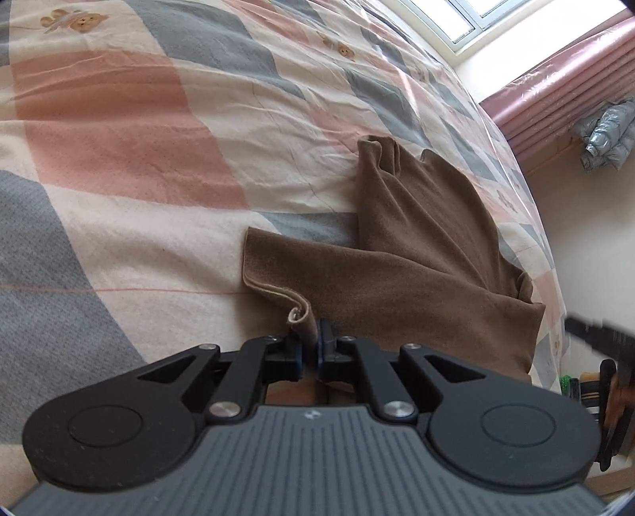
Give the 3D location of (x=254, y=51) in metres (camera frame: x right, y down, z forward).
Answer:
(-0.055, -0.195, 0.235)

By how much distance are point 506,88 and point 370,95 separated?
5.626 feet

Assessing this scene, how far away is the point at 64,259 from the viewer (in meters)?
0.09

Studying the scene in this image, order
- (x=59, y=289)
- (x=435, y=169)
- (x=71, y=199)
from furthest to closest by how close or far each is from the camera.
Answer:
1. (x=435, y=169)
2. (x=71, y=199)
3. (x=59, y=289)

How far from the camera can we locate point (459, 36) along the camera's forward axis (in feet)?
5.47

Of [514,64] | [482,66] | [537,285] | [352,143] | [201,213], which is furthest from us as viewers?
[482,66]

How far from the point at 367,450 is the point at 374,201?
0.20 meters

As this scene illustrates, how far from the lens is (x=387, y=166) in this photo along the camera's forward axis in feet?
0.89

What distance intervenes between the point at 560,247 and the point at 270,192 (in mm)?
2090

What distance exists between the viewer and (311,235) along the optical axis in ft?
0.69

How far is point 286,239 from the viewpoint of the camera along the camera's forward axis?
16.6 centimetres

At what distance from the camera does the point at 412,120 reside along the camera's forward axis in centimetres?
41.2

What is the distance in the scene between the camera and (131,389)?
2.38 inches

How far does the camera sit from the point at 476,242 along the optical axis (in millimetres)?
346

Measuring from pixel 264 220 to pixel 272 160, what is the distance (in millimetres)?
53

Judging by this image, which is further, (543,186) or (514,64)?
(543,186)

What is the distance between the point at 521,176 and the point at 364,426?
3.998ft

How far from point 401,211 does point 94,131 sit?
241 millimetres

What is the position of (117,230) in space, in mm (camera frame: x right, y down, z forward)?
(-90, -11, 117)

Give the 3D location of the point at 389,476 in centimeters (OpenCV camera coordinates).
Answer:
(1.4, 4.0, 4.1)

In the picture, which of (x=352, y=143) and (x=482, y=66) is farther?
(x=482, y=66)

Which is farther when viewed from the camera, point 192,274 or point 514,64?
point 514,64

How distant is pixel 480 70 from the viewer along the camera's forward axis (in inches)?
63.48
